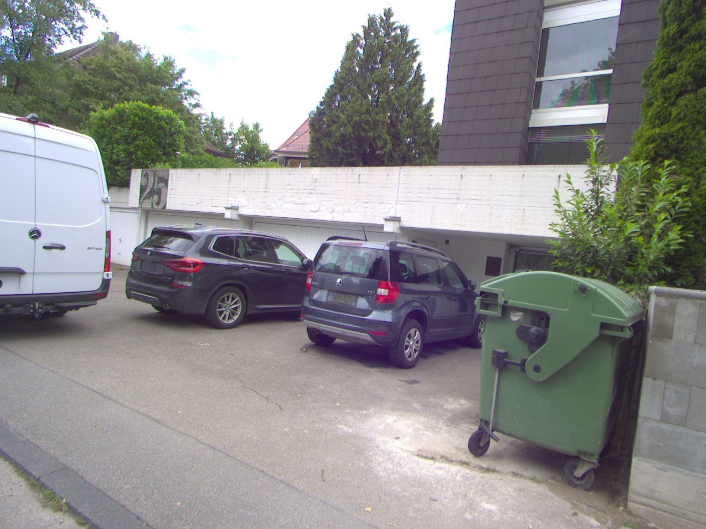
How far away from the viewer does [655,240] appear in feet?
12.4

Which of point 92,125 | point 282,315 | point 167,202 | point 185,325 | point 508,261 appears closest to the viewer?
point 185,325

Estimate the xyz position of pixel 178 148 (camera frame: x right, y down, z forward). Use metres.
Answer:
(-6.57, -4.22, 17.02)

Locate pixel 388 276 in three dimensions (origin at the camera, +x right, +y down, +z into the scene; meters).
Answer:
(0.48, 0.16, 5.66)

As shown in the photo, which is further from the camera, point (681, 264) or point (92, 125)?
point (92, 125)

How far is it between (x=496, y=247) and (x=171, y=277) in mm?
7582

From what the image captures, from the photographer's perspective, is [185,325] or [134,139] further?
[134,139]

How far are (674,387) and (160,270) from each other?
674 cm

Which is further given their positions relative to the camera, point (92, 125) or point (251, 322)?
point (92, 125)

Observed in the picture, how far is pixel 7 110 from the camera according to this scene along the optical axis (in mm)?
17874

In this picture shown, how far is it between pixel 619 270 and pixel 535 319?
1.66 m

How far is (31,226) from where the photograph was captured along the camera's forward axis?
5491 millimetres

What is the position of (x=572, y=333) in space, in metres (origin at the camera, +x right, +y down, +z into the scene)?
(1.46, 0.44, 2.81)

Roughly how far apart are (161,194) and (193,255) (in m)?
9.12

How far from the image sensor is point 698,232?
13.2ft

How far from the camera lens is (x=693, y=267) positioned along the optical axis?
408cm

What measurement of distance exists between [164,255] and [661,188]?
21.8ft

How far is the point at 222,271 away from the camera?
7.18m

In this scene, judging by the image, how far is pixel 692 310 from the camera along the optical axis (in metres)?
2.54

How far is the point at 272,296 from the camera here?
26.6 ft

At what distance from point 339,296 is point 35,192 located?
3.91 meters

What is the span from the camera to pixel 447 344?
8017 mm

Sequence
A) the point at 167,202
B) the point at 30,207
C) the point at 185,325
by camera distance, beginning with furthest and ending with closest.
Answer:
1. the point at 167,202
2. the point at 185,325
3. the point at 30,207
